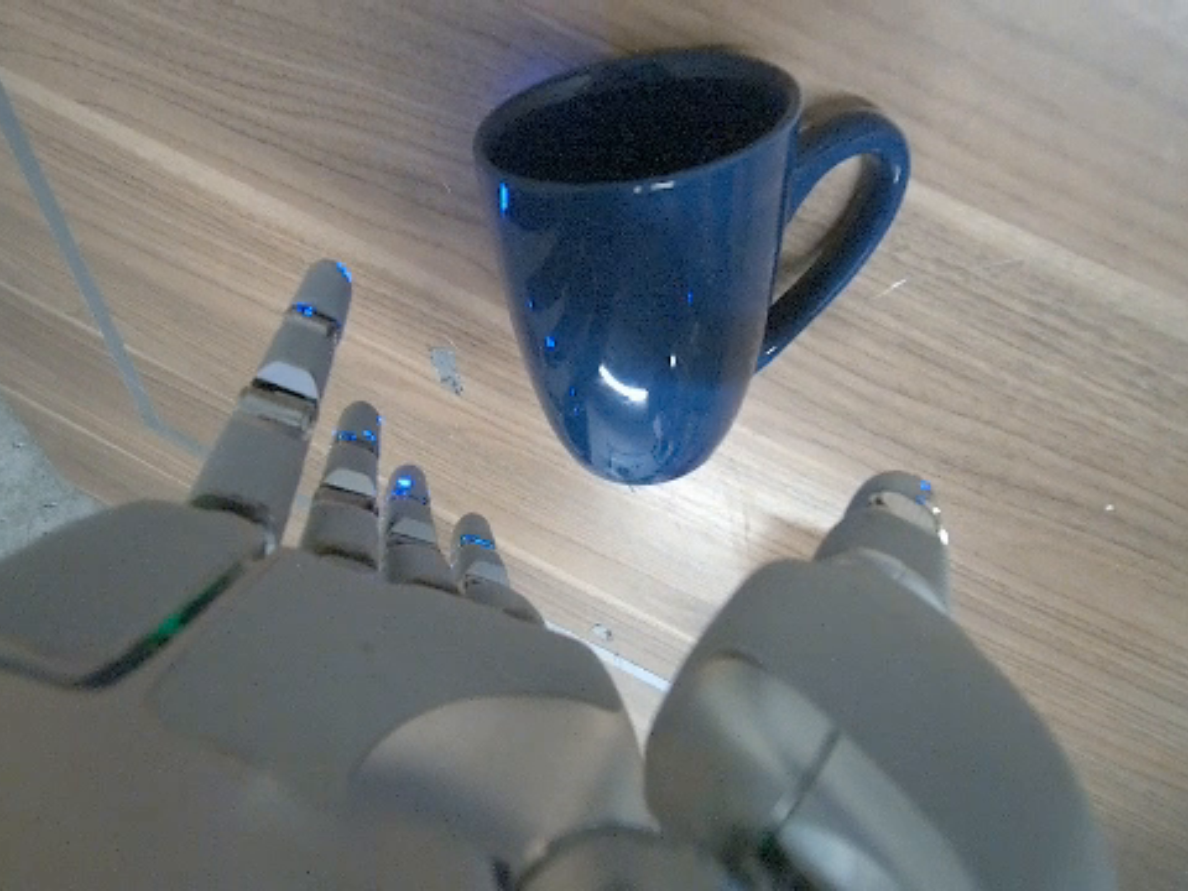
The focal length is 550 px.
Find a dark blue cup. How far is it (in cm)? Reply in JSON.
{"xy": [667, 223], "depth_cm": 12.3}
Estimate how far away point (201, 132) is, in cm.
25.3
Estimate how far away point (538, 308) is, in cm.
15.3
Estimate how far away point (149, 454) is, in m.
0.528
